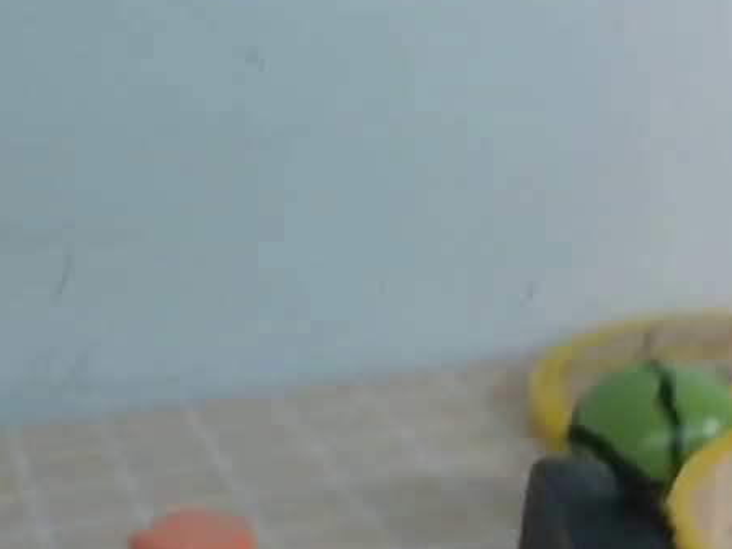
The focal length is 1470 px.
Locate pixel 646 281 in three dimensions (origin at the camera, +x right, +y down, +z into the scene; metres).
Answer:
(0.134, 0.003, 0.751)

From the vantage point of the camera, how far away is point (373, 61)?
2.167ft

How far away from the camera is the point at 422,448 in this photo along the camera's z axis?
633 mm

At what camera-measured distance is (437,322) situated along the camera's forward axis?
28.19 inches

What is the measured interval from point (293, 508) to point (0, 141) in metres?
0.20

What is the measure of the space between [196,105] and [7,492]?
0.18 m

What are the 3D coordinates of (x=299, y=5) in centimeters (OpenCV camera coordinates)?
(-2.8, -11.7, 63.9)

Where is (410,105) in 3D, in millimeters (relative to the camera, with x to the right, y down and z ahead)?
(20, -77, 674)

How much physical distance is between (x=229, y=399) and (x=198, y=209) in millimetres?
93

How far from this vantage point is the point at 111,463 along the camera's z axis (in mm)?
619

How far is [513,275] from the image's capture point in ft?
2.37

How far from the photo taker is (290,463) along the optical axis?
2.031 ft

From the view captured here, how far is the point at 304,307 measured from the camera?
27.10 inches

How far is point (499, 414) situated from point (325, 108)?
15.4 centimetres

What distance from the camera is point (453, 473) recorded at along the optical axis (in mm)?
609

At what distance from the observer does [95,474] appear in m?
0.61

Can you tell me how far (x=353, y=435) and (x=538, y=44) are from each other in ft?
0.65
